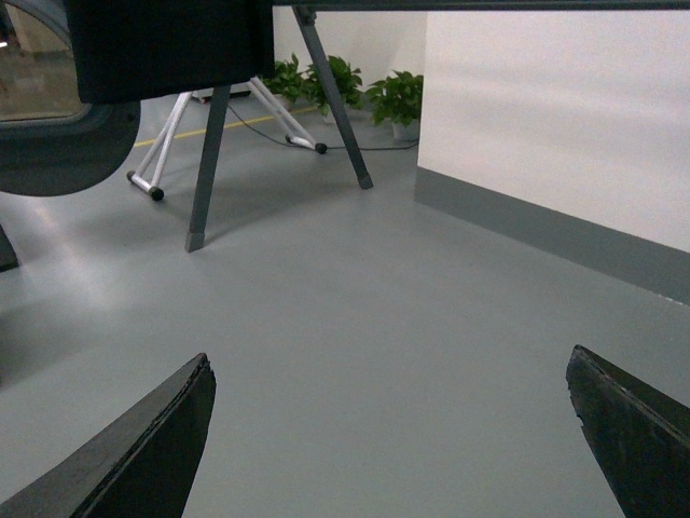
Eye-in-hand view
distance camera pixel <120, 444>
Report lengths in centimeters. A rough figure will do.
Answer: 7
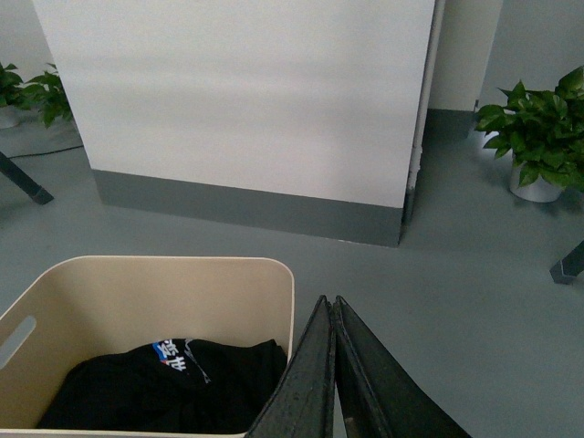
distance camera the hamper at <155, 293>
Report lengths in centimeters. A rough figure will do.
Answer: 55
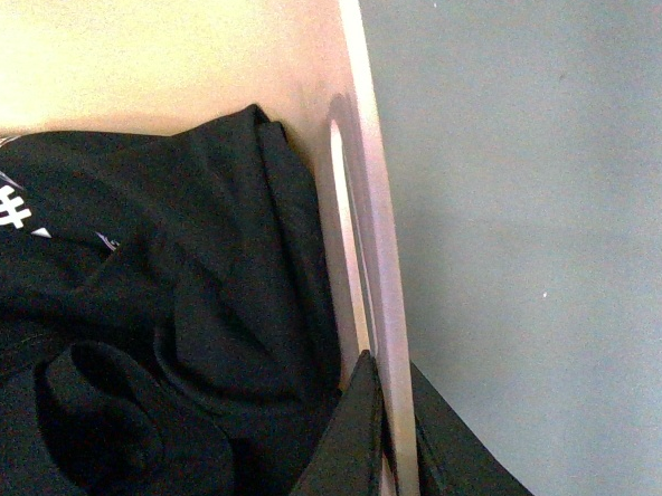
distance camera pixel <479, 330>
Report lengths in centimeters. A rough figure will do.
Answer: 35
